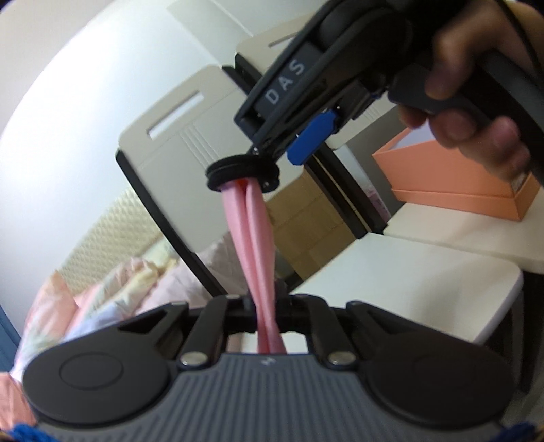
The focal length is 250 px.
Give me the depth of pixel (86, 317). Report lengths in cm. A rough figure will do. Use a full sentence.
From where the picture was taken, pixel (86, 317) is about 61 cm away.

Give a pixel on an orange box, and its distance along the optical axis in cm.
(462, 180), 27 cm

Where in the image can you see the pink rolled shopping bag?
(253, 245)

